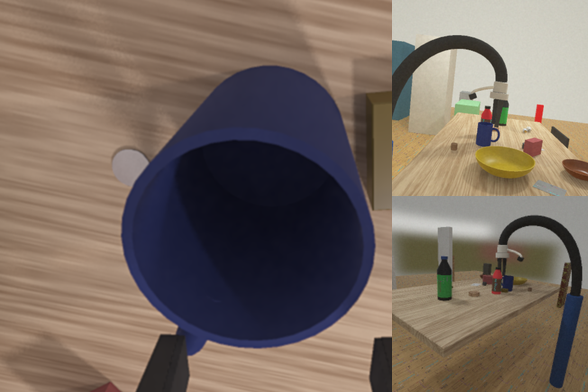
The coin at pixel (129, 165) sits 21.9 centimetres from the camera.
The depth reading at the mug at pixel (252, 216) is 20.0 centimetres.
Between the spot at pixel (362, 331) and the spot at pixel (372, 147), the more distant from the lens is the spot at pixel (362, 331).
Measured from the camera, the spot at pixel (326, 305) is 12.7 centimetres away.
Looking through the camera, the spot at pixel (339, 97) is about 18.6 centimetres away.
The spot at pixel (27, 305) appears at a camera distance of 27.3 centimetres.
